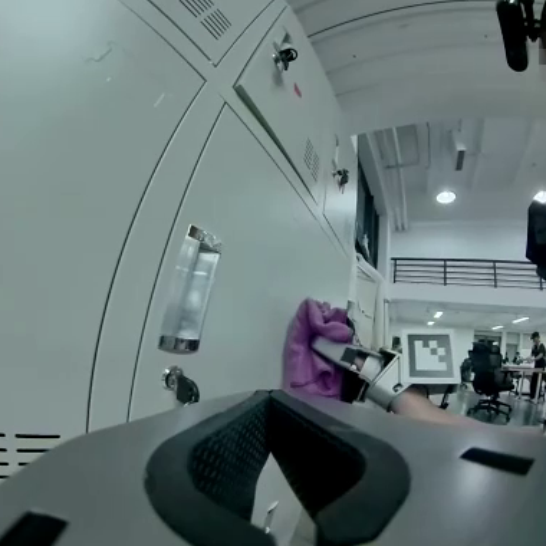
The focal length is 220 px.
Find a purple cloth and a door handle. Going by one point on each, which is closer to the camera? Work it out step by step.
Purple cloth: at (301, 358), depth ~ 29.6 cm
Door handle: at (183, 292), depth ~ 17.6 cm
Depths: 17.6 < 29.6
Closer to the camera: door handle
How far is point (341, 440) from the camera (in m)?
0.06
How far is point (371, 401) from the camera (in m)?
0.22
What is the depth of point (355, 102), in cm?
124.0
